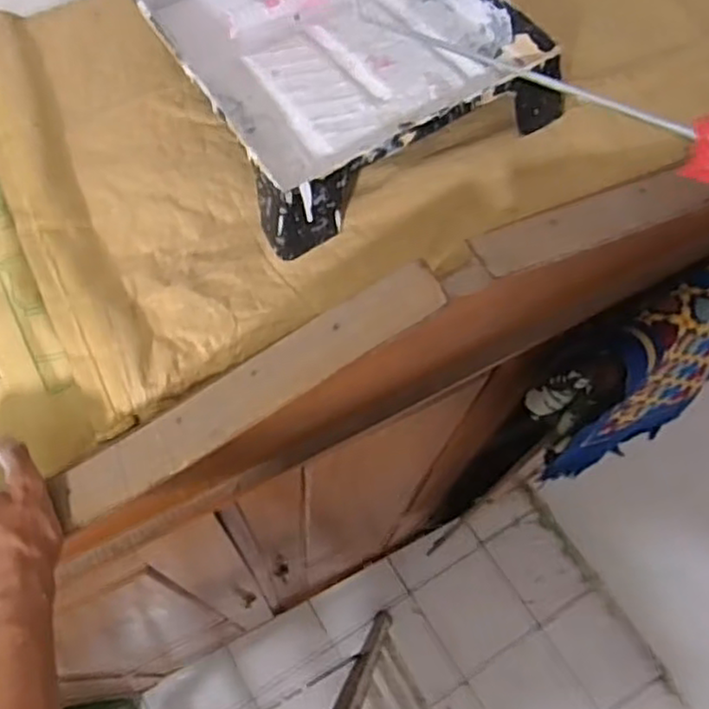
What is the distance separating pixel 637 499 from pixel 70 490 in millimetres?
1882

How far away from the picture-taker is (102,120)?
66.9 centimetres

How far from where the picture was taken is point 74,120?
669mm

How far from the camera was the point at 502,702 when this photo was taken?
248.7cm

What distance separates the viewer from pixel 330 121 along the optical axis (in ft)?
2.072

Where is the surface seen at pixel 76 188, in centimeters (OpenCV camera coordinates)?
(-26.7, -15.9, 62.4)

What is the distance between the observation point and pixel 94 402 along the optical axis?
0.531 meters

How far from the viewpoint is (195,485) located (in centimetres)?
62.6

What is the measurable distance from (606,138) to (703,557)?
1607mm

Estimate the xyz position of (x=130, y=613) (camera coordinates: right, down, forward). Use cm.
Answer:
(-75.7, 85.4, 225.2)

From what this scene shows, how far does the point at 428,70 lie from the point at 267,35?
178 millimetres

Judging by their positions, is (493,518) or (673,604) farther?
(493,518)

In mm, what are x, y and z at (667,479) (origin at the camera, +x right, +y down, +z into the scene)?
(789, 315, 1891)

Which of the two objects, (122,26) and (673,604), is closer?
(122,26)

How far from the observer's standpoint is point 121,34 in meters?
0.716

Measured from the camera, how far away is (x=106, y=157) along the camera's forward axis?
64.6cm

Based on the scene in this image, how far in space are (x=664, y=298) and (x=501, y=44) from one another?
0.325 m

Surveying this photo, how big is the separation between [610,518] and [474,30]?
1853 millimetres

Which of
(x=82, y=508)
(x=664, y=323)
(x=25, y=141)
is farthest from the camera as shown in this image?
(x=664, y=323)

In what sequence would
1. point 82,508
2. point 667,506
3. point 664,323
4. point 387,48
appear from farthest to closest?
point 667,506 > point 664,323 > point 387,48 > point 82,508

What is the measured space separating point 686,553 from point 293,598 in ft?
3.537

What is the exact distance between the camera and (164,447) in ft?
1.549

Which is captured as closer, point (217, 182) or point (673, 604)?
point (217, 182)
